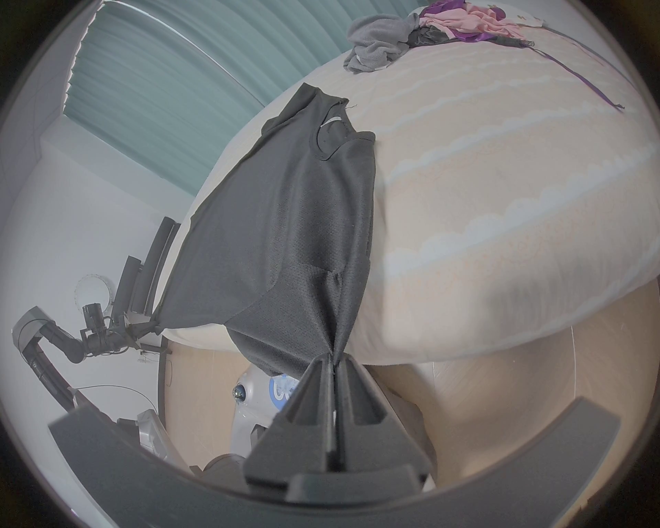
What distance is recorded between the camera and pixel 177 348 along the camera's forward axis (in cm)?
142.0

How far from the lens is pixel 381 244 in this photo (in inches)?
4.48

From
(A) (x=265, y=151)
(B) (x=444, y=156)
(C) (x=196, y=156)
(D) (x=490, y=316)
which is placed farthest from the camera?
(C) (x=196, y=156)

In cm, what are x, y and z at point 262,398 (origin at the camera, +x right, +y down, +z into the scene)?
(-14.5, 29.0, 31.2)

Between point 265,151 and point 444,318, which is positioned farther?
point 265,151

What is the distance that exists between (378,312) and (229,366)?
3.536ft

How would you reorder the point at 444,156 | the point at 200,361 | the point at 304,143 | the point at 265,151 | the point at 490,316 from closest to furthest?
1. the point at 490,316
2. the point at 444,156
3. the point at 304,143
4. the point at 265,151
5. the point at 200,361

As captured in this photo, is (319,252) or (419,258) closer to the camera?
(419,258)

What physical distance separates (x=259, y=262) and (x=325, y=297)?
0.326 ft

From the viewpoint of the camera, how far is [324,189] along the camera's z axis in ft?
0.472

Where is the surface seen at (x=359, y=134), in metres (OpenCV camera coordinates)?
(0.029, -0.126, 0.149)

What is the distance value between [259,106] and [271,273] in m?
1.855

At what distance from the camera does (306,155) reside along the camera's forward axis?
0.189m

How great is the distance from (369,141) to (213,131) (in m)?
2.171

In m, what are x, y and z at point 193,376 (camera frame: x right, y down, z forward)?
(-1.070, 0.883, 1.038)

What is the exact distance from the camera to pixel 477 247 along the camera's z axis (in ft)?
0.267

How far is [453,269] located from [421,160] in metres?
0.093

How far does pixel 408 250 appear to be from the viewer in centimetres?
10.4

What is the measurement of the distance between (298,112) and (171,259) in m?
0.747

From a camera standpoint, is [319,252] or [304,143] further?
[304,143]

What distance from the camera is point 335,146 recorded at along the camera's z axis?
0.163m

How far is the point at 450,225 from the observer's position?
94mm

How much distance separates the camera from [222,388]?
31.43 inches
